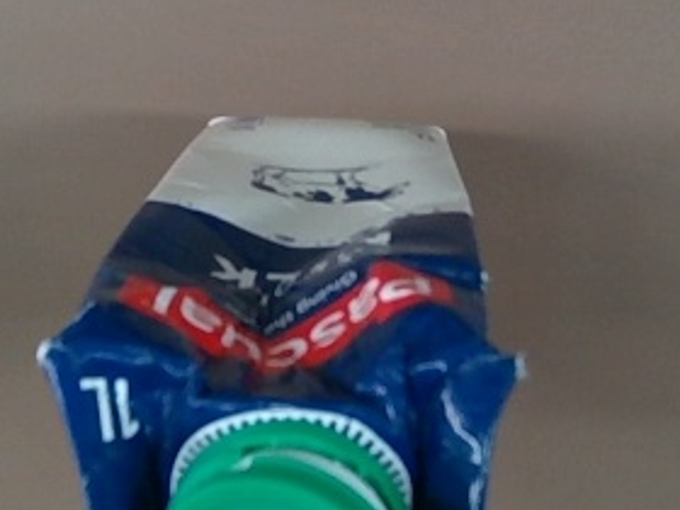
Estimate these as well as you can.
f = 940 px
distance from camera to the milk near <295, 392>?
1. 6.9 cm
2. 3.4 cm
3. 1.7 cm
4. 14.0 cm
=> 4.
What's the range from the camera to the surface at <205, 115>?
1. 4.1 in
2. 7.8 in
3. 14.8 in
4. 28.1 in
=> 3.
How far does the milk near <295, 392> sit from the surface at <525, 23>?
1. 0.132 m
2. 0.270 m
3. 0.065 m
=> 2.
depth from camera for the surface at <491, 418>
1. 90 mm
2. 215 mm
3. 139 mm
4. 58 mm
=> 3.
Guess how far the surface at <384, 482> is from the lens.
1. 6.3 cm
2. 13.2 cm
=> 2.
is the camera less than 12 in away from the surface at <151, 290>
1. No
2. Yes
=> 2.
